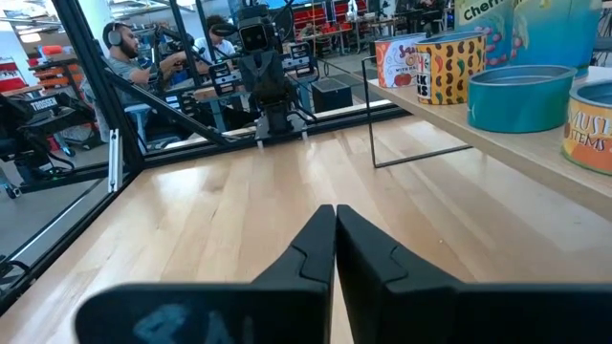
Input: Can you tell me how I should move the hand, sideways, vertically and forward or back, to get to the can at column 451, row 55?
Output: right 4.8in, then up 2.2in, then forward 7.8in
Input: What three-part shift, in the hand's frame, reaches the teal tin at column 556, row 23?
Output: right 8.6in, then up 3.3in, then forward 8.4in
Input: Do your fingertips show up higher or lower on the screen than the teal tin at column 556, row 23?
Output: lower
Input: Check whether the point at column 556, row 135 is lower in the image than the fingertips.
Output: no
